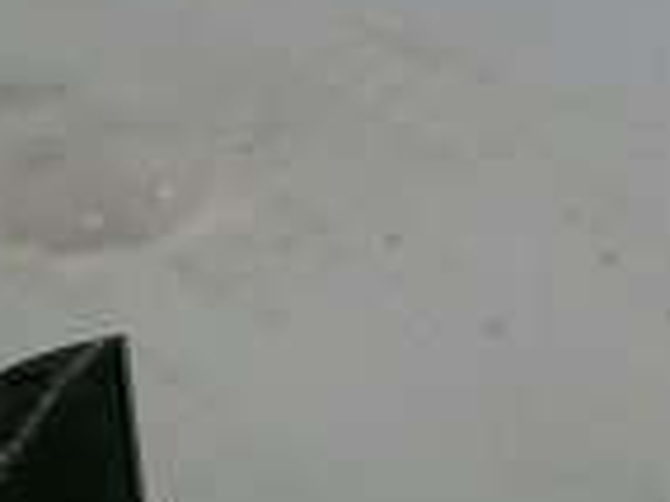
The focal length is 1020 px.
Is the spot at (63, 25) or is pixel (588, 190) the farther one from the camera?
pixel (588, 190)
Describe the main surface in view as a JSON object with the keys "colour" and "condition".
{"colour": "pale grey", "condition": "marked with small dark specks and faint smudges"}
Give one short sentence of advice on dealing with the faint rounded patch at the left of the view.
Look at it more closely before touching it, since it could be a clear object or just a wet mark.
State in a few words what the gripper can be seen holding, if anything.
Nothing visible
